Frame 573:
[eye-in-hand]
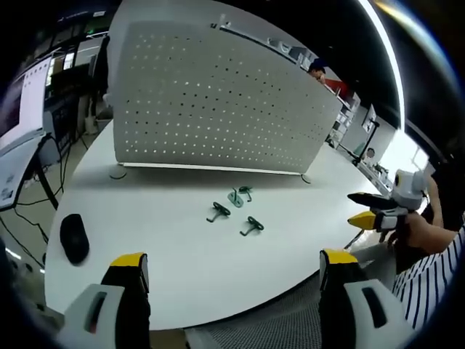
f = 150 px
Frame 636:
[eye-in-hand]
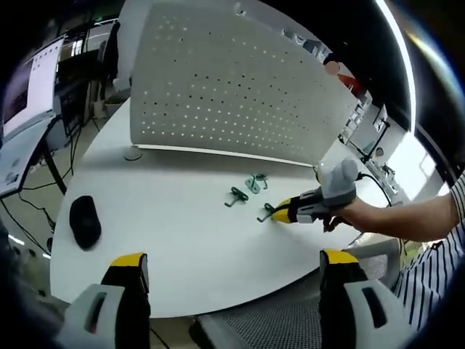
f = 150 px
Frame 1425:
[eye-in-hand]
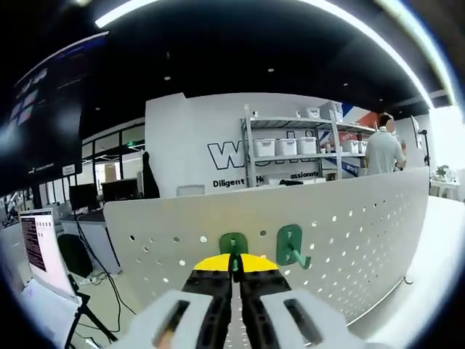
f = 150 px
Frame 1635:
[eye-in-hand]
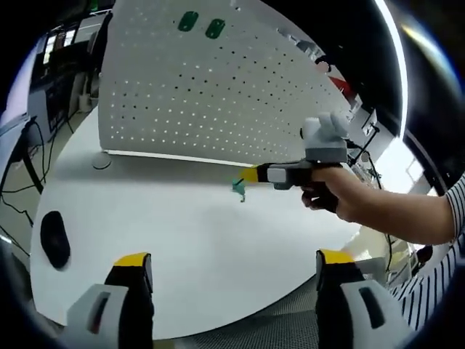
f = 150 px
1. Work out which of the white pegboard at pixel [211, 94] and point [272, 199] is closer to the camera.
the white pegboard at pixel [211, 94]
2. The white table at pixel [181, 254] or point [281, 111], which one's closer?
the white table at pixel [181, 254]
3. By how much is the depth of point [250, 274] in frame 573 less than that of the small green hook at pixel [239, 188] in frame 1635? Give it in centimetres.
15 centimetres
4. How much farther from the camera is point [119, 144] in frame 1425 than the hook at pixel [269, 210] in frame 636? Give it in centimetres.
255 centimetres
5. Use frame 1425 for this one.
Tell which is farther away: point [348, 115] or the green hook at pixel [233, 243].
point [348, 115]
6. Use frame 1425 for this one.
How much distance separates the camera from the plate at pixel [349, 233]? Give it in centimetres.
13 centimetres
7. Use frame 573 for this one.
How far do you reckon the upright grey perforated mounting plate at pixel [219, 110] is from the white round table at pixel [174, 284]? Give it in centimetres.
37 centimetres
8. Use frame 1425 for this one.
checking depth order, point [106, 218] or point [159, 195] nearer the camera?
point [106, 218]
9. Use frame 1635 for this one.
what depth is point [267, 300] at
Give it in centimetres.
22 centimetres
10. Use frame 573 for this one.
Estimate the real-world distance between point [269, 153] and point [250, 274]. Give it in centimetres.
37 centimetres
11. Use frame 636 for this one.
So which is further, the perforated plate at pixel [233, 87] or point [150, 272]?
the perforated plate at pixel [233, 87]
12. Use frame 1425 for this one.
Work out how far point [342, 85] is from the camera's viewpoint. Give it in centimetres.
210 centimetres
